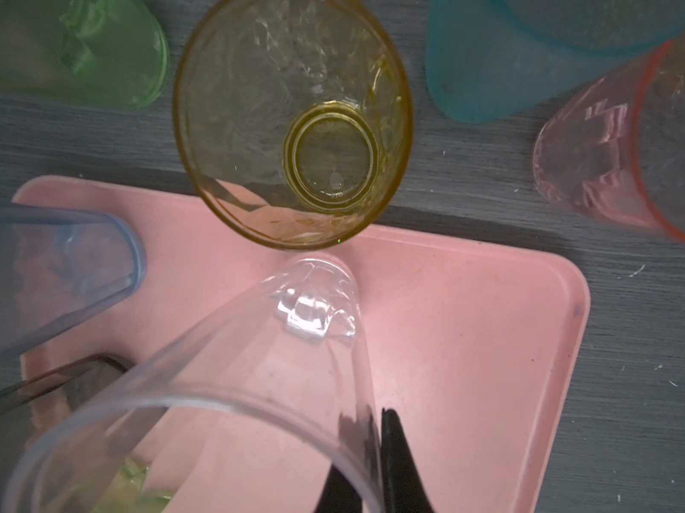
If the dimpled teal tumbler at (552,48) and the green tumbler at (72,50) swapped places, which one would move leftward in the picture, the green tumbler at (72,50) or the dimpled teal tumbler at (552,48)?
A. the green tumbler
B. the dimpled teal tumbler
B
To crop away whatever lies beyond the dimpled teal tumbler at (552,48), on the side opposite the green tumbler at (72,50), which edge of the image would you trim, right or left?
A. left
B. right
B
Which wording, farther from or closer to, turns 'the dimpled teal tumbler at (552,48) is ___ the lens than the green tumbler at (72,50)' into an incorrect statement?
A. farther from
B. closer to
A
Would a student be correct in claiming the camera is closer to the green tumbler at (72,50) than to the dimpled teal tumbler at (552,48)?
A. no
B. yes
A
